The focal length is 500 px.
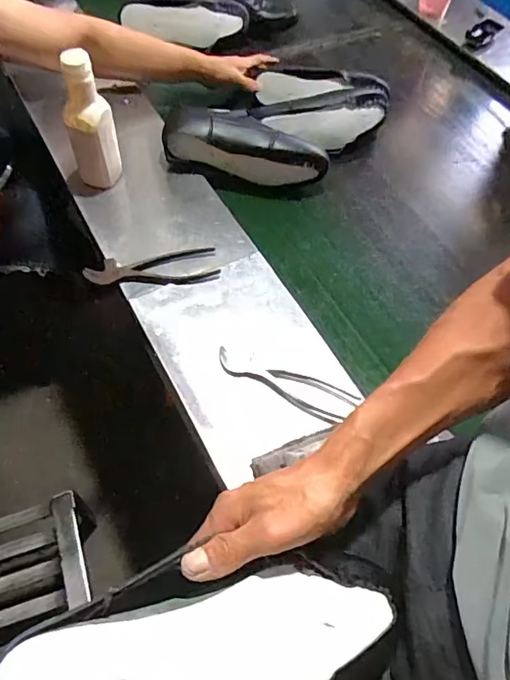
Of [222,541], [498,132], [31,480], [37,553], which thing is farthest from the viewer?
[31,480]

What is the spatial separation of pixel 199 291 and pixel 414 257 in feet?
1.292

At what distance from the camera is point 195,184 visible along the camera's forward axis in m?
0.891

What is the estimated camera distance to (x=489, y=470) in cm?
36.9

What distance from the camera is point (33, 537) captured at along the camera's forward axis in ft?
3.146

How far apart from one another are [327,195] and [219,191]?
0.656 feet

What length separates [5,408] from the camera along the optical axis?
4.404 feet

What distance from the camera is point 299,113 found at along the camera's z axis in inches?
36.39

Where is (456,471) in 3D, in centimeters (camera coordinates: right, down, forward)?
(15.9, 10.5, 39.9)

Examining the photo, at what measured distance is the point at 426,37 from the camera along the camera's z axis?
130.7 centimetres

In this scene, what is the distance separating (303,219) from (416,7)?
83.9 cm

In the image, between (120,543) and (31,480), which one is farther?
(31,480)

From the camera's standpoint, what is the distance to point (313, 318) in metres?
0.786

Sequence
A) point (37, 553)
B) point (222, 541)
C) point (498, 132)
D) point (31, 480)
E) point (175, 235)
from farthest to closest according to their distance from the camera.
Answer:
point (31, 480) > point (498, 132) > point (37, 553) > point (175, 235) > point (222, 541)

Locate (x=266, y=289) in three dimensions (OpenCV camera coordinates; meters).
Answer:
(0.016, -0.077, 0.773)

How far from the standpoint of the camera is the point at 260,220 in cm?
90.9

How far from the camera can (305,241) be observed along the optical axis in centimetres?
87.5

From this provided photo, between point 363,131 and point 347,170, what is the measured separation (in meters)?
0.080

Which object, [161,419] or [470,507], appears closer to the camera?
[470,507]

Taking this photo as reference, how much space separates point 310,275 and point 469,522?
532 mm

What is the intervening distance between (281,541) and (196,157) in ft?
2.317

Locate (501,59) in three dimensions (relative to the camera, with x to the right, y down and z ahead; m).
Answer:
(0.614, -0.701, 1.285)

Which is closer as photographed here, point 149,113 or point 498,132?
point 149,113
